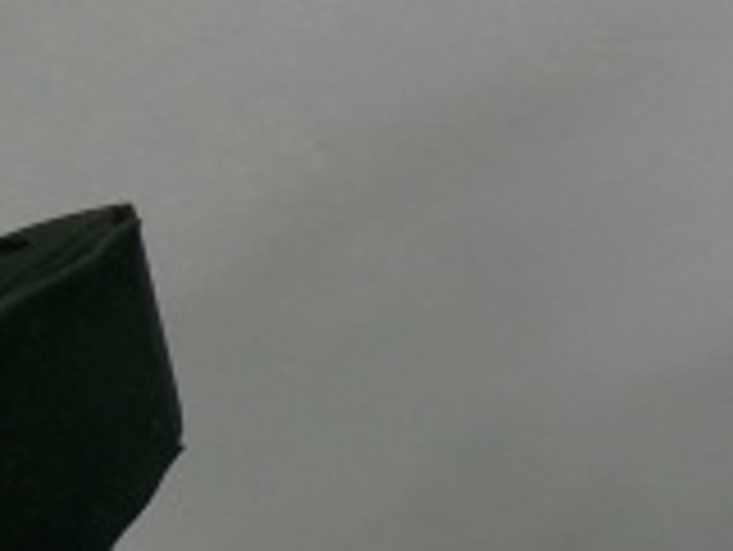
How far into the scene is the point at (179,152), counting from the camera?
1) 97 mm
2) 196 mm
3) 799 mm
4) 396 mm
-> 2)
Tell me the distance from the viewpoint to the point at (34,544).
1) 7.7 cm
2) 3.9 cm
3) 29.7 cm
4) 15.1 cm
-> 1)
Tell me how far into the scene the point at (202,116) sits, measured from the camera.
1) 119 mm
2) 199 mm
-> 2)
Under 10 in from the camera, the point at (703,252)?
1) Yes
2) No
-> 1)
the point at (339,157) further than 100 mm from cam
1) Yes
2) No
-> 1)
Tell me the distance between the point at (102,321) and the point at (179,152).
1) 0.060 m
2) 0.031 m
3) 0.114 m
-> 3)
